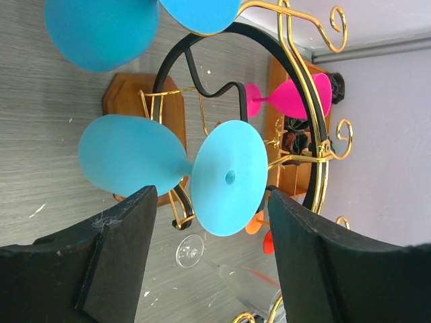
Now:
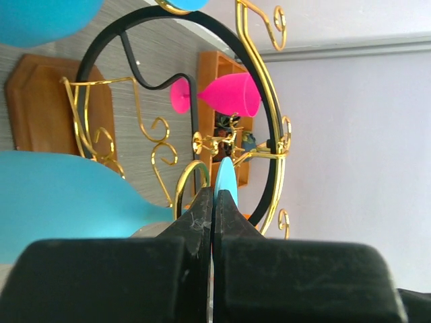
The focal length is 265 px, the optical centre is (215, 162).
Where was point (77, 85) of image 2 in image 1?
[152, 95]
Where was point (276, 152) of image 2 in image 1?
[317, 155]
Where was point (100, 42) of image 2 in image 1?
[170, 59]
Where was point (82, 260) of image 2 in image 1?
on the gripper
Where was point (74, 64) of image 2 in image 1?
[152, 78]
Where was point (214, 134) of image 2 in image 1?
[283, 137]
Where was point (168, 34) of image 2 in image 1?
[238, 43]
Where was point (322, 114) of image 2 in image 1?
[415, 114]
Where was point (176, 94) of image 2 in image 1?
hidden
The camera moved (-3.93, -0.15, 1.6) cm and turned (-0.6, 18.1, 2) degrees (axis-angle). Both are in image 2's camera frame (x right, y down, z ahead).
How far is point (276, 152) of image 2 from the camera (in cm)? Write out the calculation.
In image 1: (317, 155)
Lens distortion: small
Corrected for the turn = (317, 155) rotated by (0.6, -18.1, -2) degrees = (228, 151)
Parallax in x = 228 - 276 = -48 px
Pixels from centre = 228 - 215 = 13 px
Depth = (focal length * move right - pixels from centre * move ahead) / parallax = (265 * (-3.93) - 13 * 1.6) / (-48) = (-1041.45 - 20.8) / (-48) = -1062.25 / (-48) = 22.1 cm
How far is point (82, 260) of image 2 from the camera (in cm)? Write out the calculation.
In image 1: it moves with the camera, so can't triangulate
Estimated depth: about 3.3 cm
